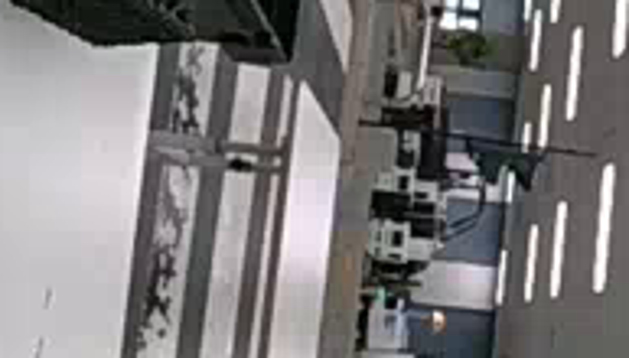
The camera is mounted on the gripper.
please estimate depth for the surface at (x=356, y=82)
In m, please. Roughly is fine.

7.07 meters

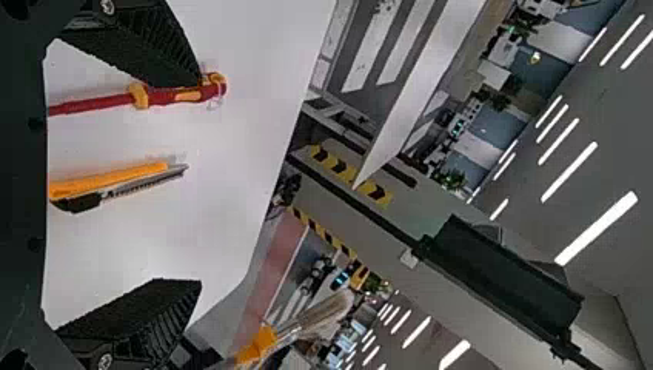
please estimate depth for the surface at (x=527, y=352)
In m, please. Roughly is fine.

2.40 meters

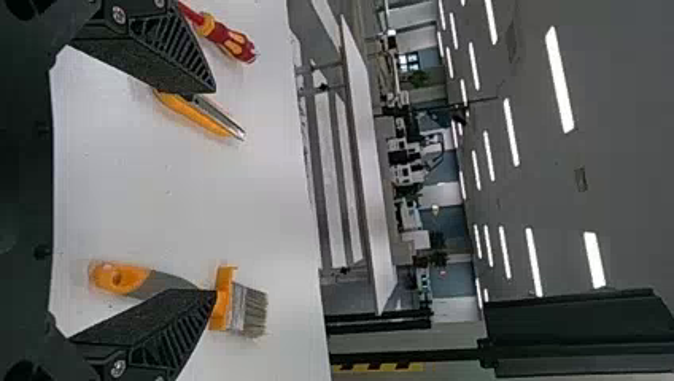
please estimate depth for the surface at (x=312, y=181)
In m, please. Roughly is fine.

3.11 meters

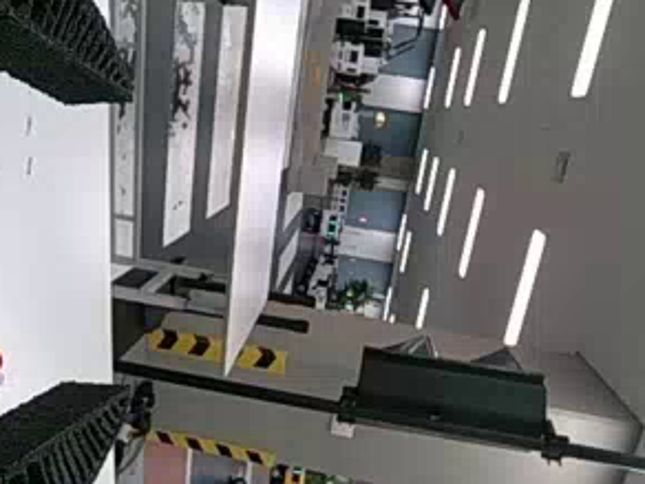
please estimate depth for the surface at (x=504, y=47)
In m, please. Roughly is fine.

6.71 meters

